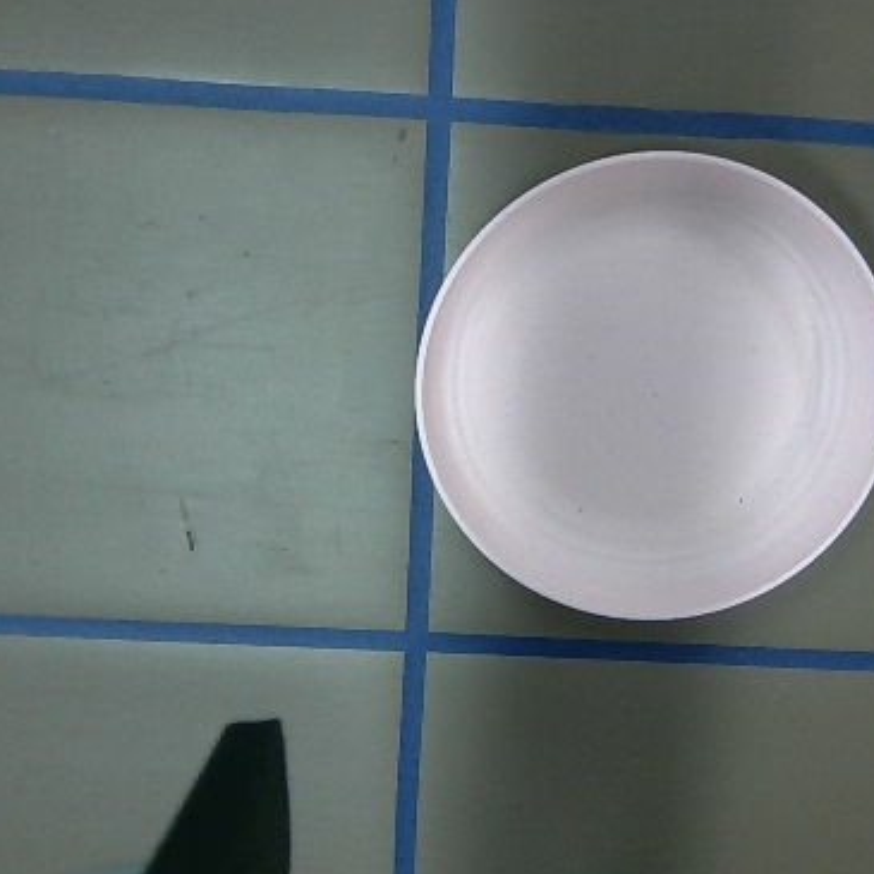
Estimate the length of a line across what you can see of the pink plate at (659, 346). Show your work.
Actual size ≈ 20.0 cm
Edges: (657, 154), (657, 618)
Size in pixels = 618 - 154 = 464 px
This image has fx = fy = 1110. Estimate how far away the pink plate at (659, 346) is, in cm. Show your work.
Distance from the camera = focal length · actual size / size in pixels = 1110 · 20.0 / 464 = 47.8 cm
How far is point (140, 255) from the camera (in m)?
0.464
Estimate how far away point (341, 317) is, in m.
0.472
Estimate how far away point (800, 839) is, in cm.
53.4
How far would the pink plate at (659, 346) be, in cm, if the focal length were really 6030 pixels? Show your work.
Distance from the camera = focal length · actual size / size in pixels = 6030 · 20.0 / 464 = 259.9 cm
